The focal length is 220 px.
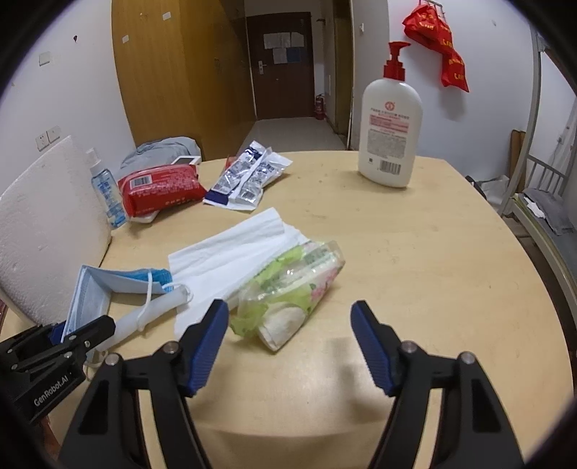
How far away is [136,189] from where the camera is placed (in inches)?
8.67

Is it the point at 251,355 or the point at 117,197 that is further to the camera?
the point at 117,197

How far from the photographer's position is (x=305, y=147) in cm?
233.8

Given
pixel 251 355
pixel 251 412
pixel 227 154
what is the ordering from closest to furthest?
1. pixel 251 412
2. pixel 251 355
3. pixel 227 154

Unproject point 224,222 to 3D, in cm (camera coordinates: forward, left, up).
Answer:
(24.5, 7.4, 2.6)

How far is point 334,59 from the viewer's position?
2.031 metres

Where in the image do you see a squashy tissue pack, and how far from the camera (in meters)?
(292, 292), 0.135 meters

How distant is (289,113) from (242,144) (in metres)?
1.482

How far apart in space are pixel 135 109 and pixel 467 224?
6.311 feet

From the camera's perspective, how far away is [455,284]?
0.163m

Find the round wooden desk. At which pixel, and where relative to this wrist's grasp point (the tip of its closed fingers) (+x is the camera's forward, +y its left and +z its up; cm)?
(415, 253), offset (6.5, -12.4, 2.9)

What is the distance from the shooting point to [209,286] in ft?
0.582

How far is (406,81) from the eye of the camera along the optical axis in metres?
0.946

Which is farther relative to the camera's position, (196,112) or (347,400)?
(196,112)

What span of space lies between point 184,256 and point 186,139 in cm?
148.1

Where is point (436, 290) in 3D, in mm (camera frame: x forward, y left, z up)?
(162, -131, -40)

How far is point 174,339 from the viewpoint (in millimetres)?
148

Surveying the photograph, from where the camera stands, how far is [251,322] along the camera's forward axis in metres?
0.127

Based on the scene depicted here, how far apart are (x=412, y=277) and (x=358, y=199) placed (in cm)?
12.3
